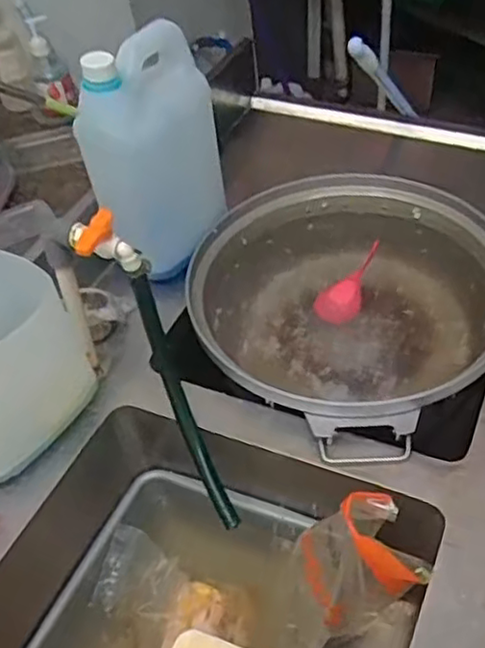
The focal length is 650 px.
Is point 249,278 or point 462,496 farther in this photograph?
point 249,278

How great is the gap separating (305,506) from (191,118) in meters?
0.555

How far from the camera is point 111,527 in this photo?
2.963ft

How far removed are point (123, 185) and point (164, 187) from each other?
0.053 meters

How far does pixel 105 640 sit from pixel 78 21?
106.0 cm

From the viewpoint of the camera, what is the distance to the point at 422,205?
1.028m

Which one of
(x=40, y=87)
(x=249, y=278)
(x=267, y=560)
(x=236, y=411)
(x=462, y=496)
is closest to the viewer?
(x=462, y=496)

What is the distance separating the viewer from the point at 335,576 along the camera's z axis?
0.709 m

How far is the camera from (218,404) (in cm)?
85.3

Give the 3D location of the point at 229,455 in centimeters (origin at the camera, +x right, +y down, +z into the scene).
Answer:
(-1.5, 17.0, 82.5)

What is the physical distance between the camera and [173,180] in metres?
0.906

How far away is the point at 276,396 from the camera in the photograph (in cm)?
79.4

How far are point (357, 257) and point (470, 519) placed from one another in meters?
0.514

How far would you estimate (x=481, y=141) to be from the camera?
118.6 cm

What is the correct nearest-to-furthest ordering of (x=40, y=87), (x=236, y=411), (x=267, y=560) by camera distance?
(x=236, y=411) < (x=267, y=560) < (x=40, y=87)

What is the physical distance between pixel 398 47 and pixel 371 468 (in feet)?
7.763

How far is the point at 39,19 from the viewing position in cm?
118.3

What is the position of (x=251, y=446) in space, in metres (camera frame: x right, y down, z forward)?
(0.013, 0.156, 0.803)

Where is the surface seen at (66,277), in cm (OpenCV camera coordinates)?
(-19.7, -4.9, 78.4)

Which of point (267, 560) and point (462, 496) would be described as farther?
point (267, 560)

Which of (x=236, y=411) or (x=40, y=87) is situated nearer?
(x=236, y=411)

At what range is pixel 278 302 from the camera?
1.034m

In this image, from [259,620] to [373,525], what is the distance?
0.287 m
